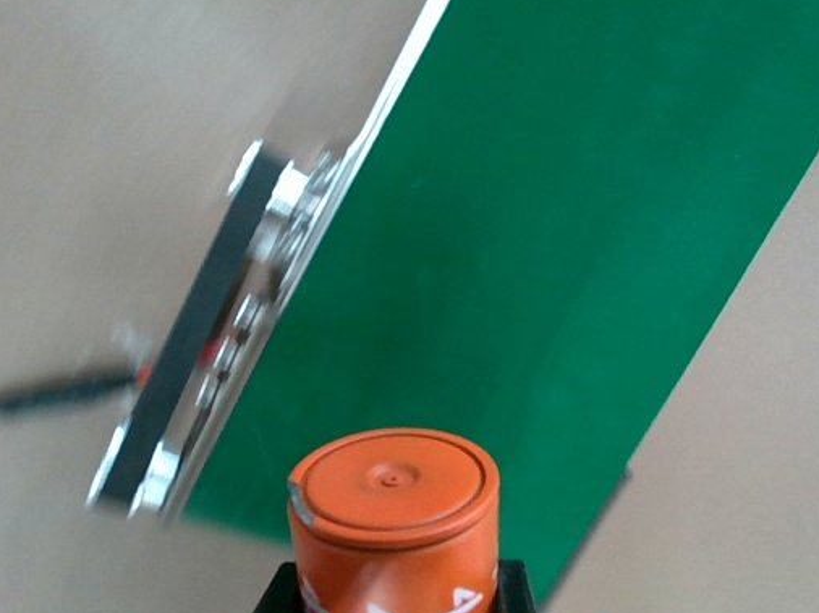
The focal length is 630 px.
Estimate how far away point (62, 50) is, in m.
0.207
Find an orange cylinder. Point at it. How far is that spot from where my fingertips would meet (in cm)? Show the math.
Where the fingertips would meet: at (402, 594), depth ≈ 16.4 cm
Orange cylinder: at (392, 505), depth ≈ 12.4 cm
Ahead = object depth - fingertip depth = 12.4 - 16.4 = -4.0 cm
Right of the fingertips ≈ 0.1 cm
Down from the fingertips ≈ -3.3 cm
Total distance = √(ahead² + right² + down²) = √((-4.0)² + 0.1² + (-3.3)²) = 5.2 cm
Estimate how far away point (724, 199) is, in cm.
22.4
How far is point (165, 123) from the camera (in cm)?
22.3
